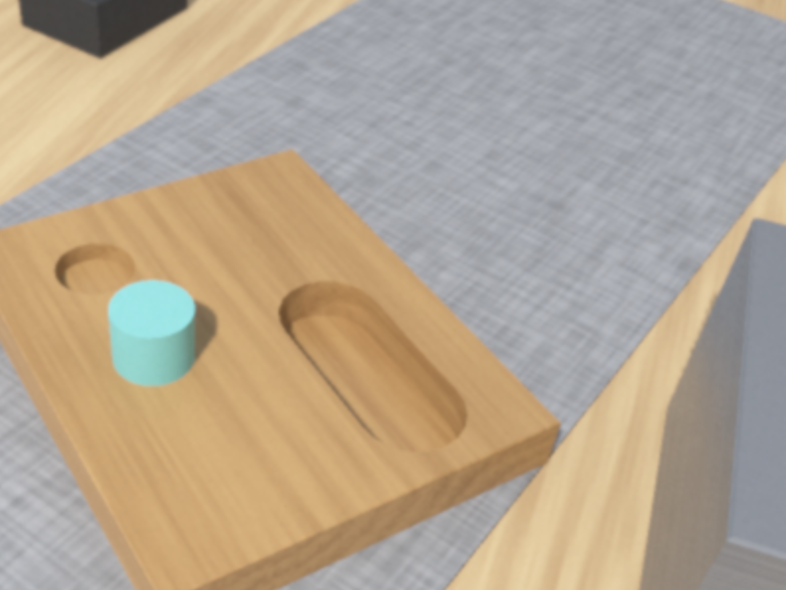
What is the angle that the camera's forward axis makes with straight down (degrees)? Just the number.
49
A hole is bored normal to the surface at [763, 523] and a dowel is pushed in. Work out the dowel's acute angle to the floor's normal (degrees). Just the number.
0
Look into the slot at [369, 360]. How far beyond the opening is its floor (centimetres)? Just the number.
1.4
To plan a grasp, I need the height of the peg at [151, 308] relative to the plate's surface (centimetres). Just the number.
1.8
